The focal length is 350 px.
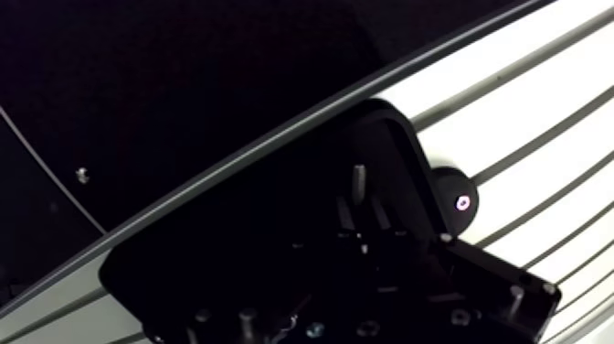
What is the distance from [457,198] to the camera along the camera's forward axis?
0.175 metres

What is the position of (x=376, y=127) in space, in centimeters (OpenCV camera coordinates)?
(3.9, -2.3, 16.2)

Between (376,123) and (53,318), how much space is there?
30.3 cm

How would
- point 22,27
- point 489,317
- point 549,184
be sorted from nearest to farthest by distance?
point 489,317 → point 22,27 → point 549,184

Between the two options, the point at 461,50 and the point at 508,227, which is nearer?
the point at 461,50

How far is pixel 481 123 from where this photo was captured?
0.167m

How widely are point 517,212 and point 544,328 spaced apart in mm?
121

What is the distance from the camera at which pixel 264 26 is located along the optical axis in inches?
5.92

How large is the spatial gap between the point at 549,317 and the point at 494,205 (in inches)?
4.31

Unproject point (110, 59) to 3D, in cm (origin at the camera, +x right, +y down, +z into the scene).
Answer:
(-9.4, -5.9, 15.4)

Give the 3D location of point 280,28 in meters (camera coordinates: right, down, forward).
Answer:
(-0.006, -0.067, 0.151)

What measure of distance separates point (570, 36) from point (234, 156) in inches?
8.24

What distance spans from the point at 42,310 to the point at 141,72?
0.755 ft

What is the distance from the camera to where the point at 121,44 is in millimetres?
151

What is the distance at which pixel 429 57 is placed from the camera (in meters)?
0.155

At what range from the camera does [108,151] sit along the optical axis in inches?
6.92

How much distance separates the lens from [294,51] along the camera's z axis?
6.13 inches

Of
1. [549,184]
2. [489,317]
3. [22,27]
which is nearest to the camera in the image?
[489,317]

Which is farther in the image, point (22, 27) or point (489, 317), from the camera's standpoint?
point (22, 27)

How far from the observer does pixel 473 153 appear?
0.174 metres

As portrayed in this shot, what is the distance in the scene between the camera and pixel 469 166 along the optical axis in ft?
0.581

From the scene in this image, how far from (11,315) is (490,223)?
41.1cm
